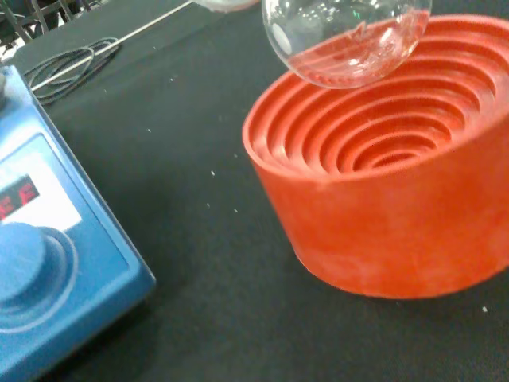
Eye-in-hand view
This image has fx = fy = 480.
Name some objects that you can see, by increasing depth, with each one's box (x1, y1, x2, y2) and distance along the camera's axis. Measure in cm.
1. red rubber flask stand: [243, 15, 509, 298], 12.6 cm
2. blue digital heating device: [0, 67, 155, 382], 17.7 cm
3. black coiled cable: [25, 37, 120, 106], 46.9 cm

